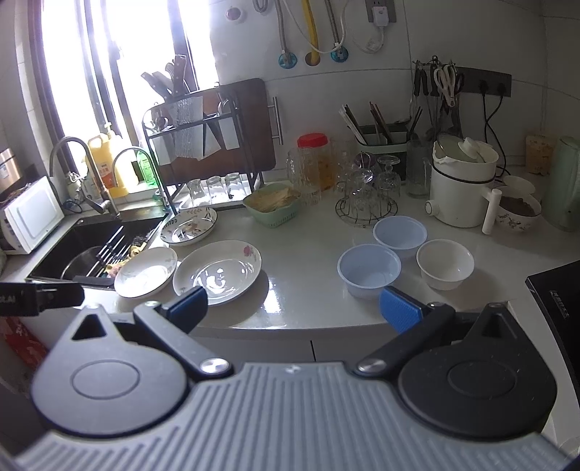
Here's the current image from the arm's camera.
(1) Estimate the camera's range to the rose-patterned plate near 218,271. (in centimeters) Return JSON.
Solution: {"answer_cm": 58.5}
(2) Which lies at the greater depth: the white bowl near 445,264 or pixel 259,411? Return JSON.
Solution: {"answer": "white bowl near 445,264"}
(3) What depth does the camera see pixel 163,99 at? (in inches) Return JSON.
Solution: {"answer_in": 25.8}
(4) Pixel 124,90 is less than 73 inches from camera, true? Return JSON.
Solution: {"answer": true}
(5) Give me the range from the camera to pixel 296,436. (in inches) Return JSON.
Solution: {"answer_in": 1.4}
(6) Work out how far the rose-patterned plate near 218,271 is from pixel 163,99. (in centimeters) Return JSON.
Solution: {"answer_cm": 51.8}
